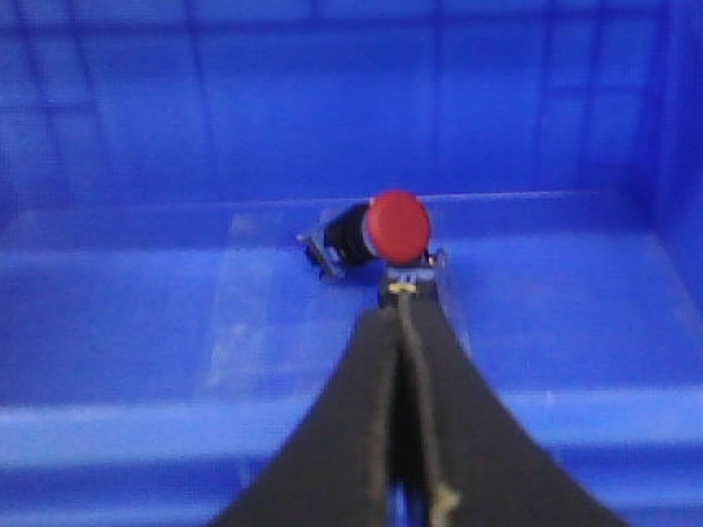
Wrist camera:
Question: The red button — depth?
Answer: ~39.8 cm

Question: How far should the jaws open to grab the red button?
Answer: ~3.4 cm

